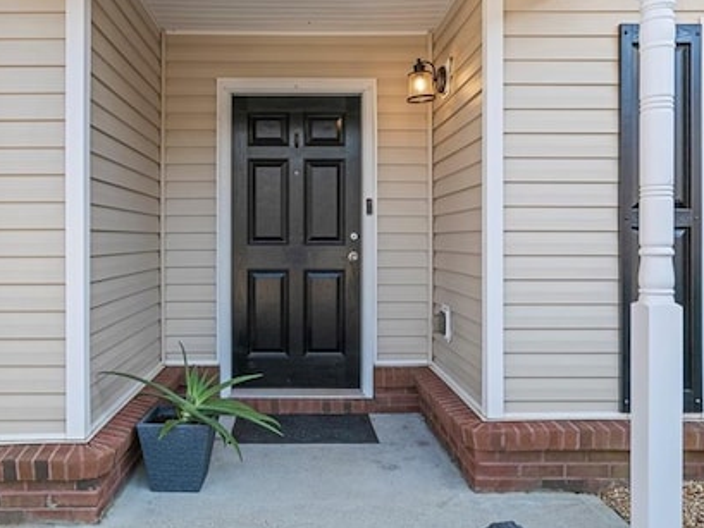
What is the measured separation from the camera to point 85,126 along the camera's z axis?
2.46 metres

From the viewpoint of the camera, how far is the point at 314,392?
4.06 metres

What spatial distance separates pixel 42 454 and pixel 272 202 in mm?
2127

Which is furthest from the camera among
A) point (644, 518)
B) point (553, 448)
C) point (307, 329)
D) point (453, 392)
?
point (307, 329)

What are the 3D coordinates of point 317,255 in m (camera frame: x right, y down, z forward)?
(-0.23, -0.06, 4.09)

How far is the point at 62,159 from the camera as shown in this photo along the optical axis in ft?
8.09

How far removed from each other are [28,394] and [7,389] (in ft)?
0.28

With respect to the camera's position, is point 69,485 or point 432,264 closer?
point 69,485

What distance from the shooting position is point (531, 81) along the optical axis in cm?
295

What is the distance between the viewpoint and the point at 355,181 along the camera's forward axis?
161 inches

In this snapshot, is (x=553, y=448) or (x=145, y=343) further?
(x=145, y=343)

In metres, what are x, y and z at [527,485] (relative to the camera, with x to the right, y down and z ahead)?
(0.74, 0.94, 2.85)

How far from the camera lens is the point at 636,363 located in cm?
221

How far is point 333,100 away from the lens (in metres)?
4.05

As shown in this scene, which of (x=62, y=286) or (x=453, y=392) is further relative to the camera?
(x=453, y=392)

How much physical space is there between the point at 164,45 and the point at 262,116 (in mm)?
744

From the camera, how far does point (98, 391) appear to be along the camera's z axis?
268 cm

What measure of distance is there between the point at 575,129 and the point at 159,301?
250 centimetres

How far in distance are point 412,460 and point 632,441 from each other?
1.23 meters

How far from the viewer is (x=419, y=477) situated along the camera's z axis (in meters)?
3.01

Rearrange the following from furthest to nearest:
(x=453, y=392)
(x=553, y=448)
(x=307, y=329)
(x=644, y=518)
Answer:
1. (x=307, y=329)
2. (x=453, y=392)
3. (x=553, y=448)
4. (x=644, y=518)

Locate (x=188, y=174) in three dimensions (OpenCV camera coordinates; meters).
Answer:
(-1.02, -0.56, 3.92)

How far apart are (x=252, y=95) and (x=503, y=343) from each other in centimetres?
219
